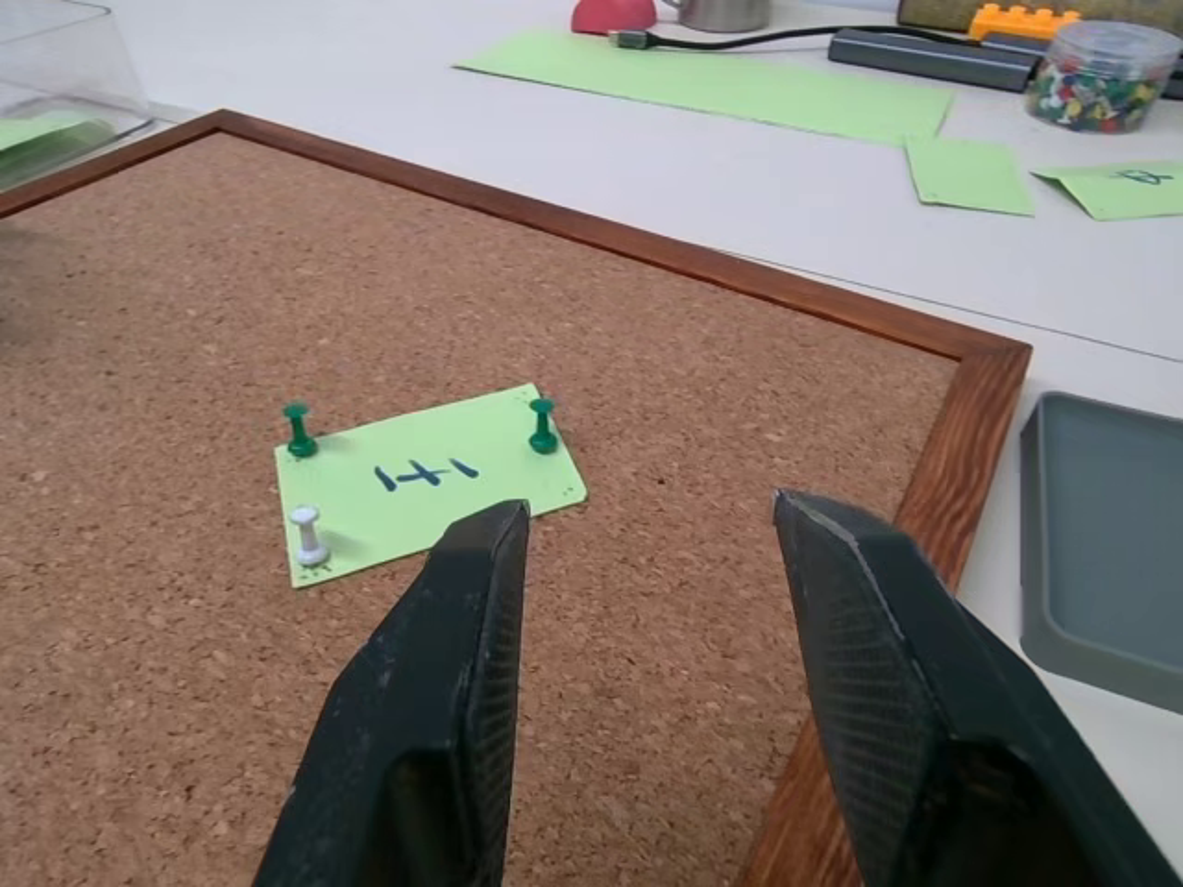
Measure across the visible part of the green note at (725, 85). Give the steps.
Actual size: about 29.5 cm
Endpoints: (490, 48), (941, 120)
Size in the image = sqrt((941 - 490)^2 + (120 - 48)^2) = 457 px
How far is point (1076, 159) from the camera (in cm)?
36.9
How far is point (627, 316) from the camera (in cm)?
24.4
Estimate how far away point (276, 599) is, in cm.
16.6
